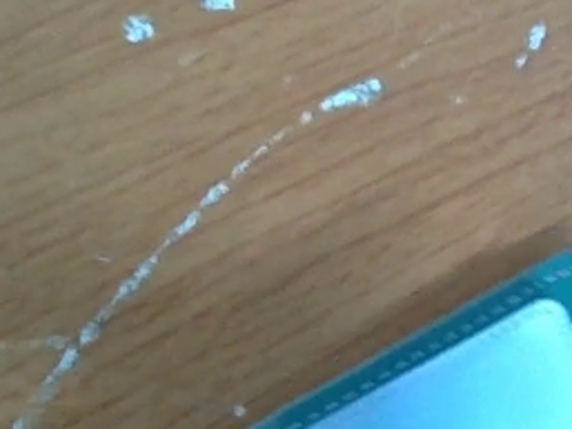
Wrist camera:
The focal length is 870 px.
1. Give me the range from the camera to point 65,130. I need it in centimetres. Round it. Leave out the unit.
12
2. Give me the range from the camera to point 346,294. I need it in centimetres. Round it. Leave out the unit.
13
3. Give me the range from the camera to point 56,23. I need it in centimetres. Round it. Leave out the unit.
13
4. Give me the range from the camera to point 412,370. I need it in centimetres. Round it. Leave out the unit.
13
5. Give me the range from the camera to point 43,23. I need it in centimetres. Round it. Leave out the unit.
12
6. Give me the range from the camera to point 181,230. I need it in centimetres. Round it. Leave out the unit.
13
